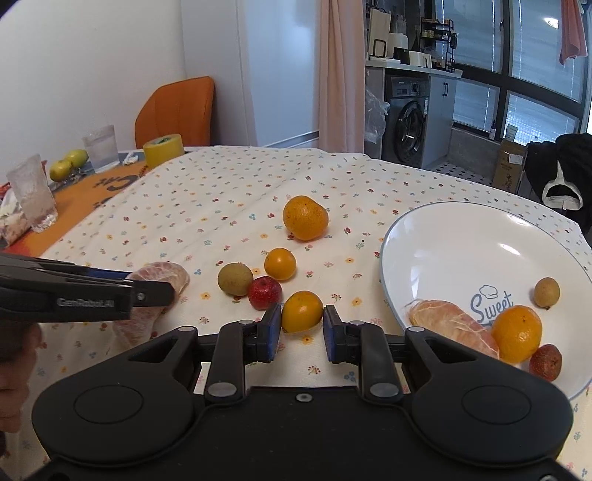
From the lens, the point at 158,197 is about 14 inches away.
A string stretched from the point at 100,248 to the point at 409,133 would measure 73 inches.
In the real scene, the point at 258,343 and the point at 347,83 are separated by 48 inches, point to point.
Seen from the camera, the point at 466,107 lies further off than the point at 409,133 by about 17 inches.
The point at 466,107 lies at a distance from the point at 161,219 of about 110 inches.
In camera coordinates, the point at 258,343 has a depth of 4 inches.
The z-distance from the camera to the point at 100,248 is 10 inches.
